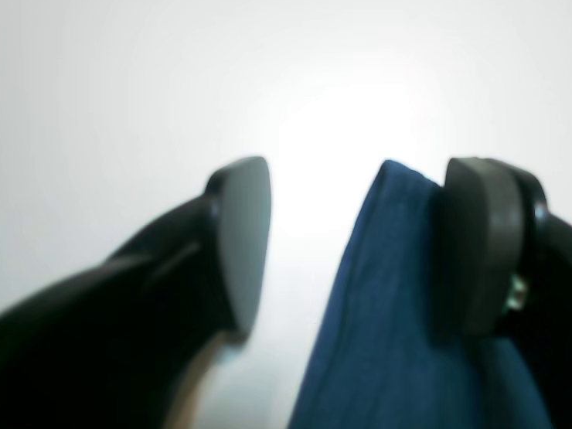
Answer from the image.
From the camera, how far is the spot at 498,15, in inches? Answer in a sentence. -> From the lens, the spot at 498,15 is about 6 in away.
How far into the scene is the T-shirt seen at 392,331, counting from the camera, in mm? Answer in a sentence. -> The T-shirt seen at 392,331 lies at roughly 109 mm from the camera.
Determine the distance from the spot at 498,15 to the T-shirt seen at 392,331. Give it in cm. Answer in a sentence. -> Taking depth into account, the spot at 498,15 and the T-shirt seen at 392,331 are 12 cm apart.
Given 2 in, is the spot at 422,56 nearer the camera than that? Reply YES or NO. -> NO.
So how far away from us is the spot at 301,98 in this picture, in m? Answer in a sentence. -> From where the picture was taken, the spot at 301,98 is about 0.14 m away.
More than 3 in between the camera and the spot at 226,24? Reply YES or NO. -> YES.
